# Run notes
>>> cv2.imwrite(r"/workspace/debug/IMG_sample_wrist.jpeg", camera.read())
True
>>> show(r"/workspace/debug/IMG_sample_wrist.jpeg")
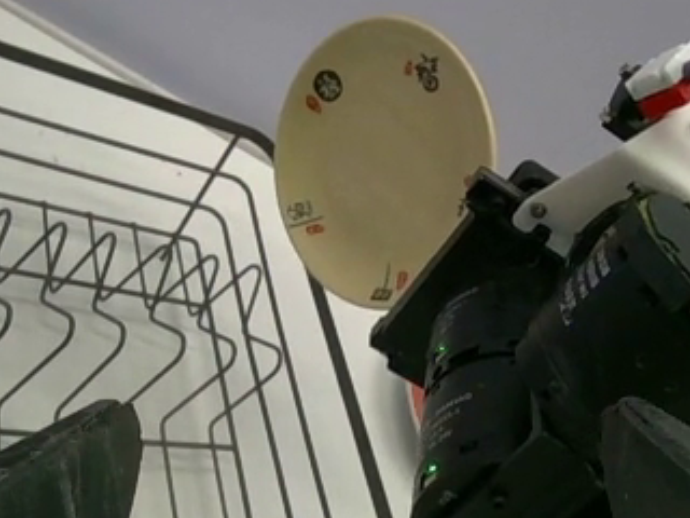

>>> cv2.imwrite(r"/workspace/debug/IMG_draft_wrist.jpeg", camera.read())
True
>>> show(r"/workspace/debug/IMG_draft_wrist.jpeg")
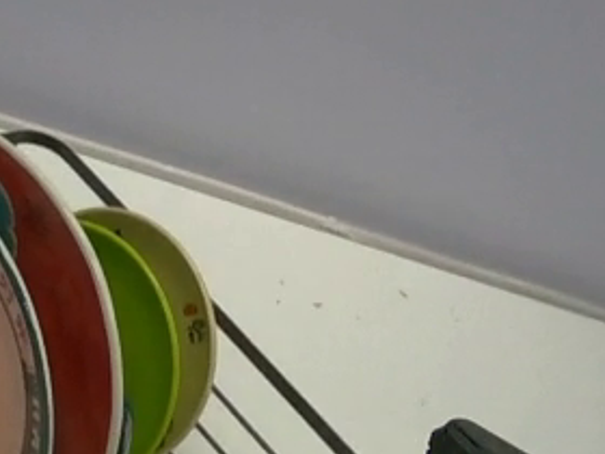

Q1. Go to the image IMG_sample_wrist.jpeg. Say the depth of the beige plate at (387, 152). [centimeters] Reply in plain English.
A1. The depth is 45.5 centimetres.

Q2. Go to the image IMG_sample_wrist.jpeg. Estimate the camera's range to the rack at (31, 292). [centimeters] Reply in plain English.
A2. Estimated at 52.6 centimetres.

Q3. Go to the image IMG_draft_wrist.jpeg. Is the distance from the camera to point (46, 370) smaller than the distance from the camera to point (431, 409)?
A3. yes

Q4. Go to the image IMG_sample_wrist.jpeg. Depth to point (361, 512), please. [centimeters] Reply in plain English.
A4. It's about 55.0 centimetres away.

